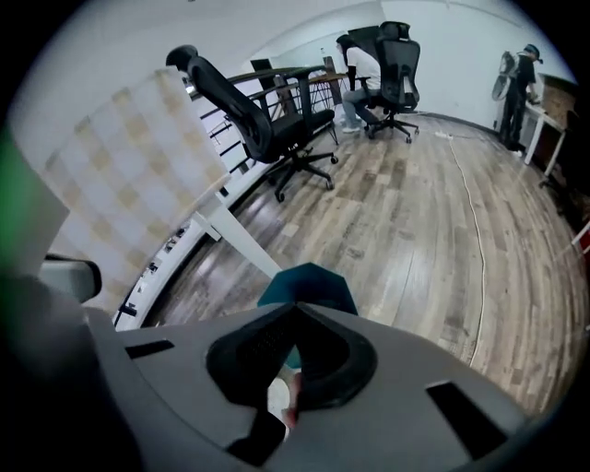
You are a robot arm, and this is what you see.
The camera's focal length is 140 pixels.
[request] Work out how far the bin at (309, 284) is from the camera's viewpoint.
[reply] around 0.400 m
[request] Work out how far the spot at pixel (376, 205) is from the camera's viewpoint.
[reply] around 0.733 m
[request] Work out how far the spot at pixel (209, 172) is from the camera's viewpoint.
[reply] around 0.229 m
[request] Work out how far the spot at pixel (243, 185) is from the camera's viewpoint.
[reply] around 1.224 m
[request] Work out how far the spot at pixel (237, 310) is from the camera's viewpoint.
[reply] around 0.613 m
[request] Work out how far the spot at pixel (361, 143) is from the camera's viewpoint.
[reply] around 1.259 m
